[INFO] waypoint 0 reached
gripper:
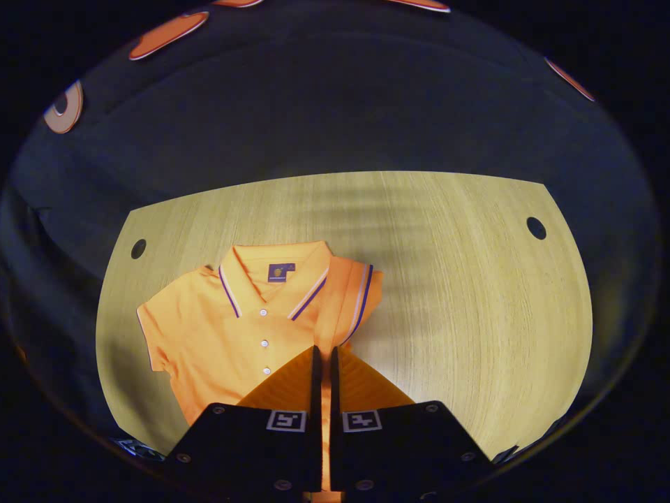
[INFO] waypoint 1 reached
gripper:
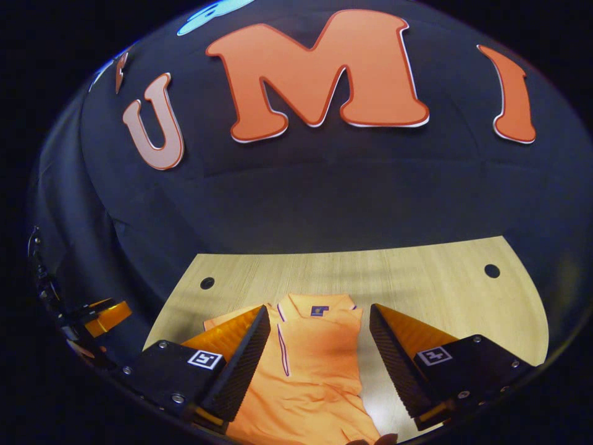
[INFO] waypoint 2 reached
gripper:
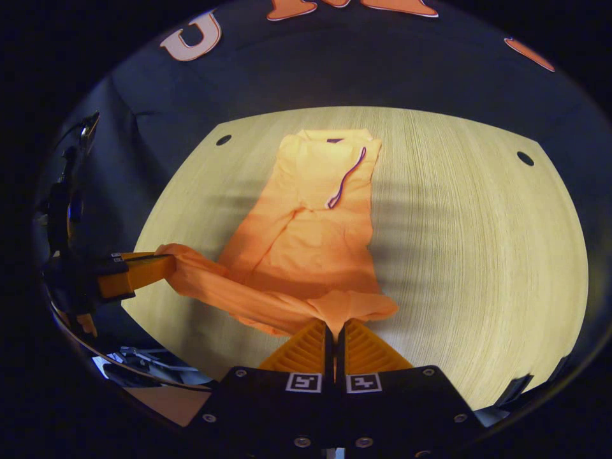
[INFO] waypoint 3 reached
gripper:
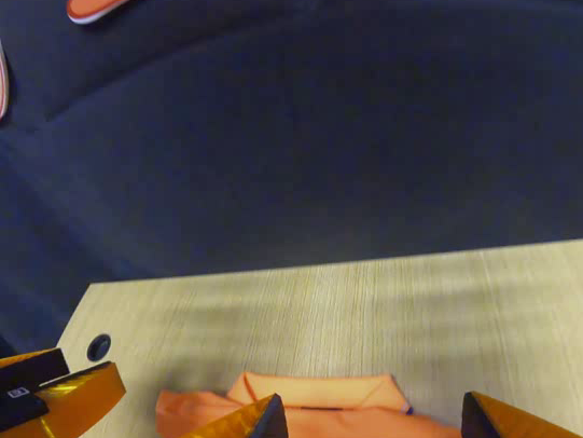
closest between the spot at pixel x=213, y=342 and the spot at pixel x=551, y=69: The spot at pixel x=551, y=69
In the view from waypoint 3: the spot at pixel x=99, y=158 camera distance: 13.6 in
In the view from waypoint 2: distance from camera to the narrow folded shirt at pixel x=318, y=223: 11.9 in
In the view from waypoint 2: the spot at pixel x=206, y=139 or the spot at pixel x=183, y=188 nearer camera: The spot at pixel x=183, y=188
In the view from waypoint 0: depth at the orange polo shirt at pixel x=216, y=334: 10.5 in
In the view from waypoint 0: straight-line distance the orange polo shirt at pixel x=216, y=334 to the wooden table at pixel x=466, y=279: 14.6 in
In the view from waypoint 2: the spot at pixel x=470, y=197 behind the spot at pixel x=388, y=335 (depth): 2.0 in
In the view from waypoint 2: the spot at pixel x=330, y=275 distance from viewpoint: 10.0 in
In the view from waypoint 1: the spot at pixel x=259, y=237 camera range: 23.1 in
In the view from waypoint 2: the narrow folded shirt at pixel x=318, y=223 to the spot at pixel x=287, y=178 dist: 5.3 in
